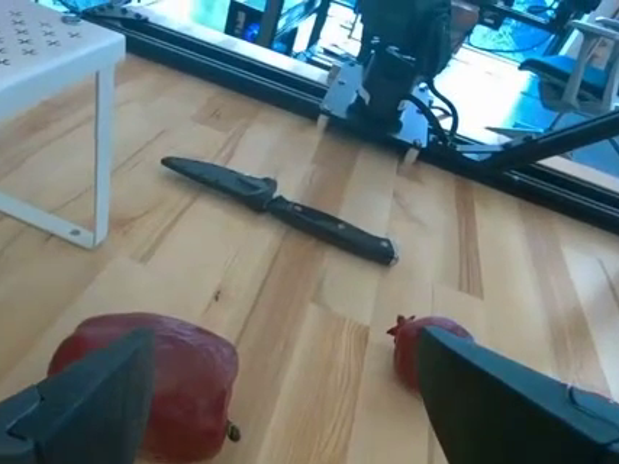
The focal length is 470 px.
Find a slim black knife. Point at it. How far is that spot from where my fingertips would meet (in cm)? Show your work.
Where the fingertips would meet: at (294, 347), depth ≈ 11.0 cm
Slim black knife: at (252, 189), depth ≈ 38.8 cm
Forward = object depth − fingertip depth = 38.8 − 11.0 = 27.8 cm
Right of the fingertips ≈ -0.9 cm
Down from the fingertips ≈ -8.2 cm
Distance = √(forward² + right² + down²) = √(27.8² + (-0.9)² + (-8.2)²) = 29.0 cm
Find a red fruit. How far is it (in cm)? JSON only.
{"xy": [187, 429], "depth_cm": 19.4}
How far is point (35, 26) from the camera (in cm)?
21.2
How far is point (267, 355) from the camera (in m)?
0.28
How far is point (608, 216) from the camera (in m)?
0.52
